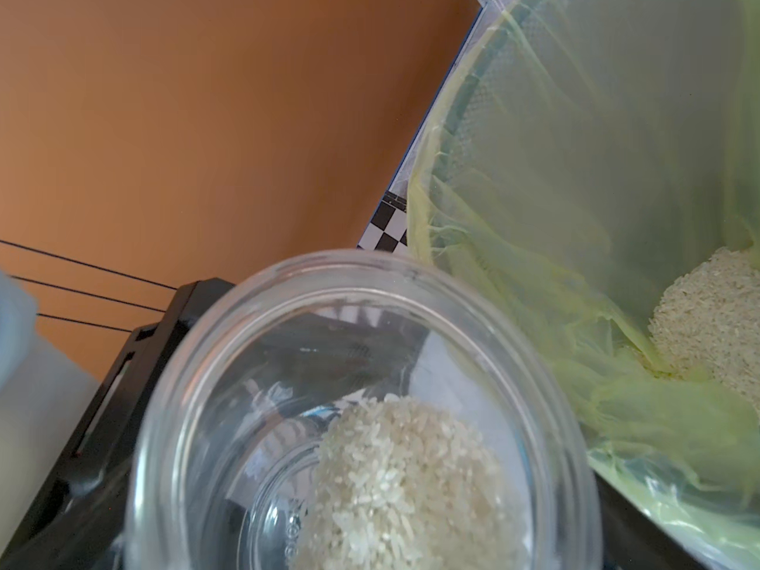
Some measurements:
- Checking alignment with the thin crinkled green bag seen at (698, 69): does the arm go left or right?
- right
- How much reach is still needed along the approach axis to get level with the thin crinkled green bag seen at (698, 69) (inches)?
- 6.8 in
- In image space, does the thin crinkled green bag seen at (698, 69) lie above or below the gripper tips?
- above
